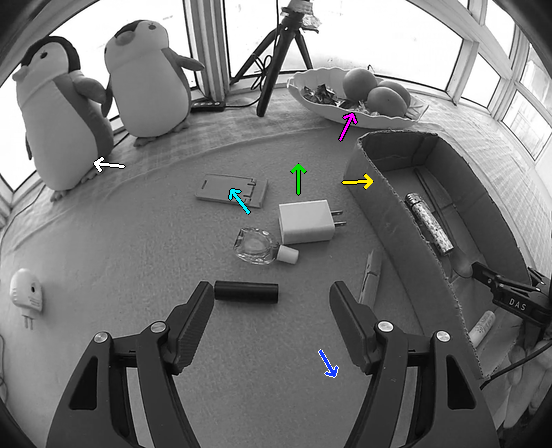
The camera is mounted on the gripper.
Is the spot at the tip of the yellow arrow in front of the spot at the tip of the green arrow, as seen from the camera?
yep
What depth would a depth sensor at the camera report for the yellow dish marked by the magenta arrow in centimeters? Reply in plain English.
23.6 centimeters from the camera.
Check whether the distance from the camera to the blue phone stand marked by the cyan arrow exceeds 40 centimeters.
nope
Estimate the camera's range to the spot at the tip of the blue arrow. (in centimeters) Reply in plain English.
13.4 centimeters or so.
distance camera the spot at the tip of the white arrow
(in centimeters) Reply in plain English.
About 24.9 centimeters from the camera.
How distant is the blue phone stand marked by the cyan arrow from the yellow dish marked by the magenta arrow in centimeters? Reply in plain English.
roughly 18.6 centimeters
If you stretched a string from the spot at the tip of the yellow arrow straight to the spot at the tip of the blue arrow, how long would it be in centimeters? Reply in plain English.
The distance is about 16.8 centimeters.
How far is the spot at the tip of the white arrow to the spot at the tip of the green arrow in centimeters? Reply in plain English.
I get 32.7 centimeters.
